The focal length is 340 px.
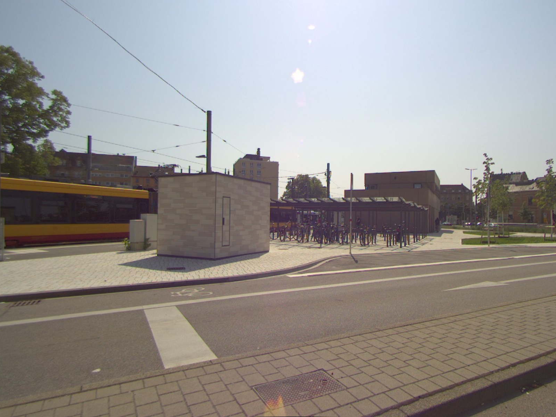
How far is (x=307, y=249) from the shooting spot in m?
14.7

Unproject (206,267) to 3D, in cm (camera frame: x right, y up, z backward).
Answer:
(-192, -154, -936)

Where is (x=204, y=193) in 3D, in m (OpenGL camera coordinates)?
(-2.50, 0.49, -11.83)

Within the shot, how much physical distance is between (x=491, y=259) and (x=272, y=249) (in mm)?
8238

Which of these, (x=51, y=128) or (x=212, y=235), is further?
(x=51, y=128)

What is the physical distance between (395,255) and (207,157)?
11435 mm

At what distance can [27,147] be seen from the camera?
1649 inches

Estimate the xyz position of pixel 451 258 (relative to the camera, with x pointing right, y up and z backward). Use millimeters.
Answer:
(6147, -1710, -11850)

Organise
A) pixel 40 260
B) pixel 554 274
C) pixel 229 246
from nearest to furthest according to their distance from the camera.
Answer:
1. pixel 554 274
2. pixel 40 260
3. pixel 229 246

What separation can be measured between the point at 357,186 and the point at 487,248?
2340 cm

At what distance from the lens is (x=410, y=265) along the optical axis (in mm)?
10234

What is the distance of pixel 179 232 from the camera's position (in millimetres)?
12341

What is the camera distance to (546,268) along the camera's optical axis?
9360mm

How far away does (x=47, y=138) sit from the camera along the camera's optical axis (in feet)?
155

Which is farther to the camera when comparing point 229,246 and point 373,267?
point 229,246

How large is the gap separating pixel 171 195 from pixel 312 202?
10.9 metres

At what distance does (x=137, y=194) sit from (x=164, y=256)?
1244cm

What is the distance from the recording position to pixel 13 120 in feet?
131

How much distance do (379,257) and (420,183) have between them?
3521 cm

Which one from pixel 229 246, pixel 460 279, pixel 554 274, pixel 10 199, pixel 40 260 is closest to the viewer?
pixel 460 279

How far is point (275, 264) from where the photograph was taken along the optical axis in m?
9.95

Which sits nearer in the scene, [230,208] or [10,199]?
[230,208]

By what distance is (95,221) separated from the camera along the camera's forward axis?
20283mm
